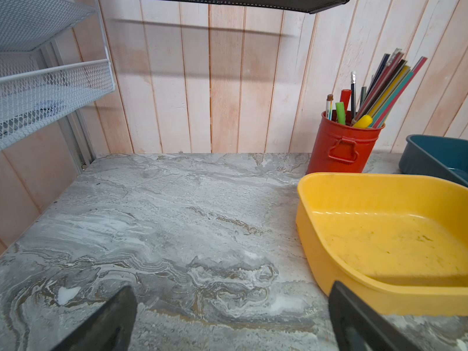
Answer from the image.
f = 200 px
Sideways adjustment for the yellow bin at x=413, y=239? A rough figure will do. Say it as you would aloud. Right: two hundred fifty-three millimetres.
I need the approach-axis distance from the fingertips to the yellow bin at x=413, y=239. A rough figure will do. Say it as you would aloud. One hundred forty-six millimetres.
